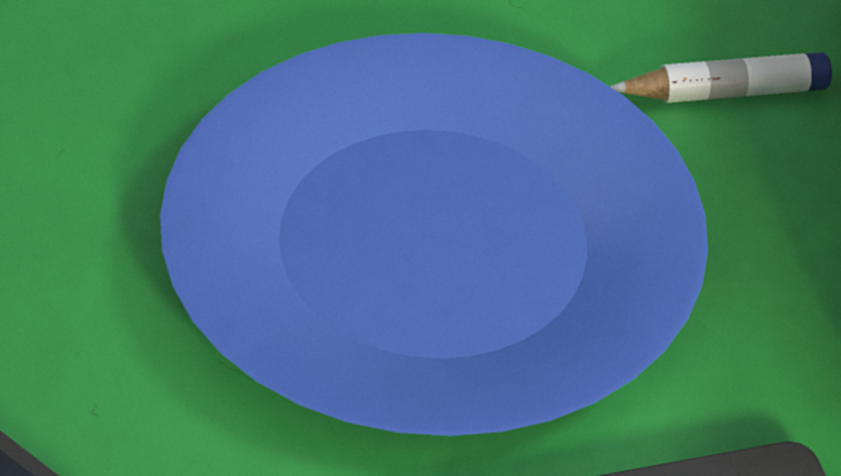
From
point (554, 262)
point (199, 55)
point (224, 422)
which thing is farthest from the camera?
point (199, 55)

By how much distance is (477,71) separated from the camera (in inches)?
32.67

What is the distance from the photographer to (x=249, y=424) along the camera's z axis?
2.345ft

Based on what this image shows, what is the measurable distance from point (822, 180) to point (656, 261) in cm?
9.8

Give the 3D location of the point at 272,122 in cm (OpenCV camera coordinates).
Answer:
(-6.1, -4.8, 80.5)

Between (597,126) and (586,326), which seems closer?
(586,326)

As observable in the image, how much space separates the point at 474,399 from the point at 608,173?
0.13 meters

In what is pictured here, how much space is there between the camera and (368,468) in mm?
704

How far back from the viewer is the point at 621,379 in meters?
0.71

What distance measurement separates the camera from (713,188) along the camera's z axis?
808 millimetres

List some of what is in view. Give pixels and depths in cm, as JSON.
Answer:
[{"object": "marker", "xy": [732, 77], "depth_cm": 83.4}]

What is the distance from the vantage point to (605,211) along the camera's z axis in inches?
30.94

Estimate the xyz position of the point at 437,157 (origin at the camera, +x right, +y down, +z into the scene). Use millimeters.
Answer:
(7, -34, 807)

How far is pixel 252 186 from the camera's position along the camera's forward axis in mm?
783

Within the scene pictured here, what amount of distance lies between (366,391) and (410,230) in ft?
0.30

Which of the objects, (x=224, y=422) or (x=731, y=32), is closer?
(x=224, y=422)

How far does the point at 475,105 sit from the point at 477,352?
0.429ft

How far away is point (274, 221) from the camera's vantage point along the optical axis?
30.60 inches
